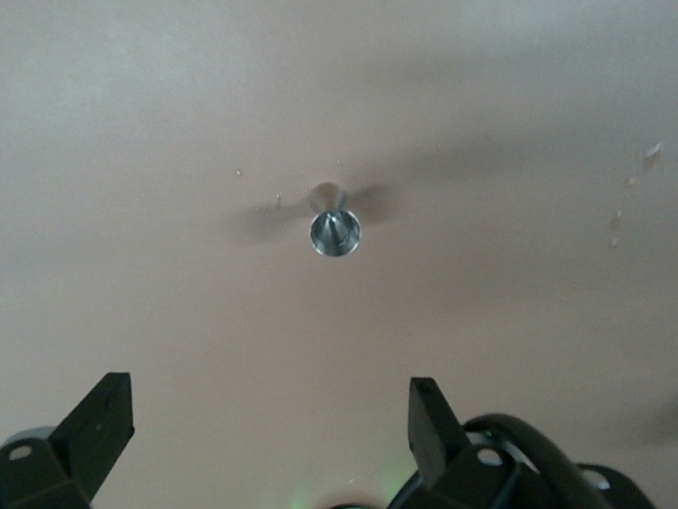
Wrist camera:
how much do i slide the jaws over and up or down so they're lined up on the small metal measuring cup at pixel 334,230
Jog 4.1 cm right and 2.9 cm up.
Approach-axis distance from fingertips to the small metal measuring cup at pixel 334,230, please.
The small metal measuring cup at pixel 334,230: 28.8 cm.
